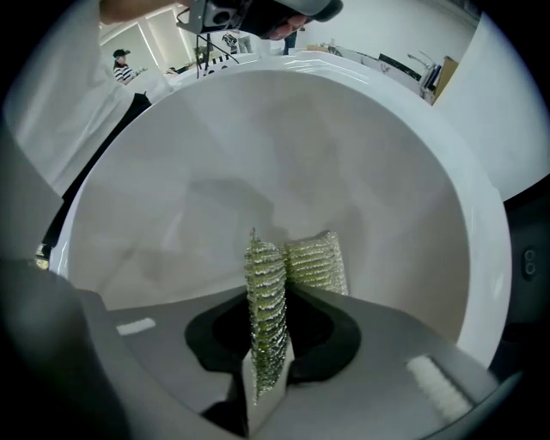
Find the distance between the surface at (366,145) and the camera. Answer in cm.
Approx. 11 centimeters.
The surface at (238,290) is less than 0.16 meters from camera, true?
Yes.
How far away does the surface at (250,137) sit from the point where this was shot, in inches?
Approx. 5 inches.
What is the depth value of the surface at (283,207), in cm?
Approx. 12 centimeters.
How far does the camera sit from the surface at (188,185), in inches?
Approx. 5 inches.
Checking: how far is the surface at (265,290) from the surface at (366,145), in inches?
Approx. 7 inches.
